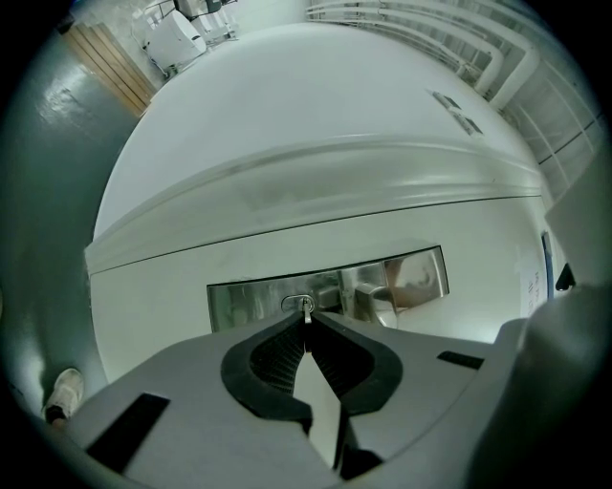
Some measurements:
What's the spatial distance between the point at (296,185) and the lock plate at (249,300)?
Answer:
15.3 cm.
Estimate the camera's range to the point at (200,150).
Answer:
20.4 cm.
Which one is deeper in the image, the lock plate at (249,300) or the door handle at (370,298)?
Answer:
The lock plate.
depth of the point at (263,280)
Answer:
16.5 cm.
The point at (398,301) — depth?
Answer:
14.7 cm.
